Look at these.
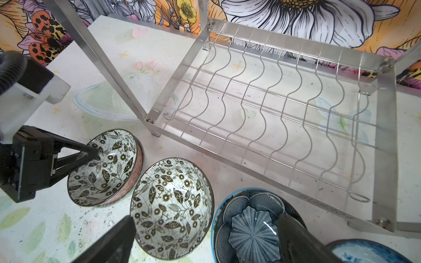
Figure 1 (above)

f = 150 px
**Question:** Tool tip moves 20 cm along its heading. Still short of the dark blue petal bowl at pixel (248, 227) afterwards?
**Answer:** No.

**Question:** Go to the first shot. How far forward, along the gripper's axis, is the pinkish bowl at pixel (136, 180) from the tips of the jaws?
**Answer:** 12.0 cm.

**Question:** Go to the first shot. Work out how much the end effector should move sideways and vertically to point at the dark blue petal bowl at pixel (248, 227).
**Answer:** 6.5 cm to the right / 12.3 cm down.

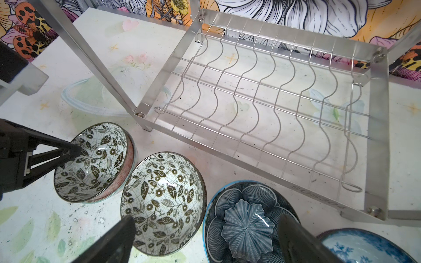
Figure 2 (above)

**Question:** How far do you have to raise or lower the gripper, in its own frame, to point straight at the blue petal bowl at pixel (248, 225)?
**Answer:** 11.5 cm down.

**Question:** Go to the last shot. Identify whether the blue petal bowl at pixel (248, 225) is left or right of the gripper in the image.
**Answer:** Right.

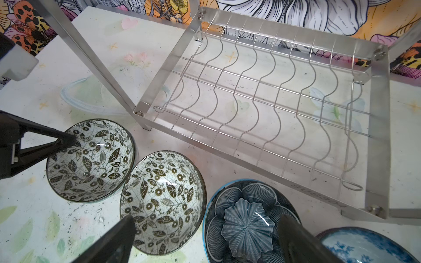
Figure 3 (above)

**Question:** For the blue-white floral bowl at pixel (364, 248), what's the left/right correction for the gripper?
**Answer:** 18.9 cm to the right.

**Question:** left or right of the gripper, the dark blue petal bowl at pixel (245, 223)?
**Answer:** Right.

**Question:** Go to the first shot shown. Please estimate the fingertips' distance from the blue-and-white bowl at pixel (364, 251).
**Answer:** 21.5 cm.

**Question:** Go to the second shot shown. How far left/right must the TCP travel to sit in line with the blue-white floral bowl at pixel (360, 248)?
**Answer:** 18.8 cm to the right.

